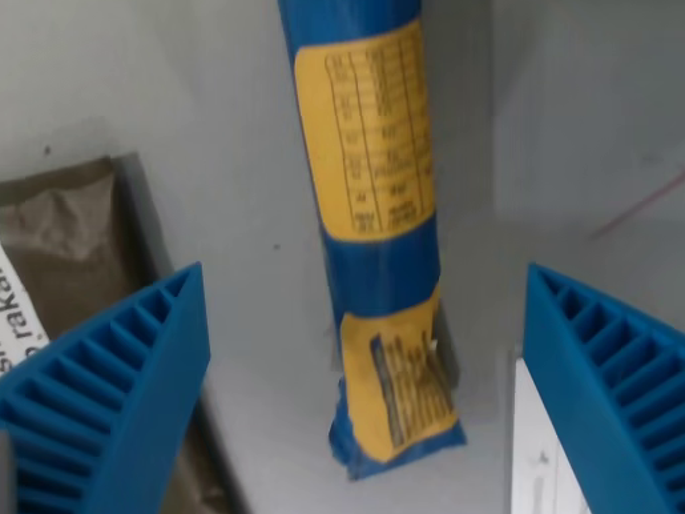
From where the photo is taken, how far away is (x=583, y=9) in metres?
0.211

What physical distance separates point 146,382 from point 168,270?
133 millimetres

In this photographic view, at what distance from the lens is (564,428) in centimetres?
13.4

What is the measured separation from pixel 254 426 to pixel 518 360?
8.9 cm

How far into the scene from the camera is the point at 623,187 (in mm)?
229

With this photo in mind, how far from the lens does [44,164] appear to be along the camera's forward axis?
0.774ft

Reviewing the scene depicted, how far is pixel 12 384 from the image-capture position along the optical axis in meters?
0.105

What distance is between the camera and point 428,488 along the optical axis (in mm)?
272

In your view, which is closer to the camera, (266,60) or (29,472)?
(29,472)

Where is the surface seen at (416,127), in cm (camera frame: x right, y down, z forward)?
(1.8, -3.1, 19.5)

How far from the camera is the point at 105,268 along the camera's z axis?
0.777 ft

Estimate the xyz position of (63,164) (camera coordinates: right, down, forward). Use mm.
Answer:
(-80, -26, 236)

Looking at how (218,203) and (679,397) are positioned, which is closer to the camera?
(679,397)

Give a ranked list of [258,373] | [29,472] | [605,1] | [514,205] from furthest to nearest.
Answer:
[258,373] → [514,205] → [605,1] → [29,472]

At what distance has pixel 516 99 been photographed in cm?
22.1

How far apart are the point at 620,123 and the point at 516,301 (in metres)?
0.060

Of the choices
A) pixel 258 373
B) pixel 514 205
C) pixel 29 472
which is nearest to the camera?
pixel 29 472

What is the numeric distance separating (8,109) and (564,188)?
158mm

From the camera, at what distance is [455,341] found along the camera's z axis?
25.1 cm

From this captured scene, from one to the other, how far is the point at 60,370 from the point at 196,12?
132mm

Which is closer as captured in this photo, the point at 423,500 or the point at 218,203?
the point at 218,203

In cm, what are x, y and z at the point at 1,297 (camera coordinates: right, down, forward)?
(-10.2, 1.2, 24.6)
